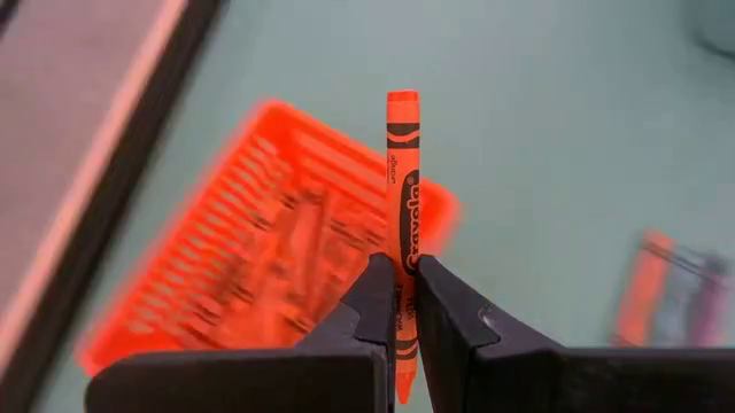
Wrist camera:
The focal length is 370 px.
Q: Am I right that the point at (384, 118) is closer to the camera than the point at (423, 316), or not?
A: Nope
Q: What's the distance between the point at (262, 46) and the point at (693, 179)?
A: 289 mm
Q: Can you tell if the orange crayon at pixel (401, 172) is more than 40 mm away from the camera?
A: Yep
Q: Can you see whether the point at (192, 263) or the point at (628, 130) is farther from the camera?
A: The point at (628, 130)
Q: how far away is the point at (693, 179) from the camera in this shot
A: 226 mm
